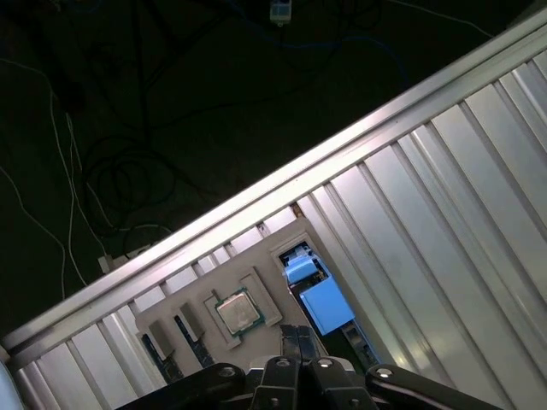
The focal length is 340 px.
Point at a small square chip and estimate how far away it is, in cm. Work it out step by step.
Location: (240, 313)
Edge pixels: (229, 296), (249, 329)
Size in the image = sqrt((249 - 229)^2 + (329 - 296)^2) = 39 px
Physical size: about 3.7 cm
Distance from the camera = focal length * physical size / size in the image = 340 * 3.7 / 39 = 32.3 cm
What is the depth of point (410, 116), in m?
0.342
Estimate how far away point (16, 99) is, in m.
1.242
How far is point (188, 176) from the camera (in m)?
1.199
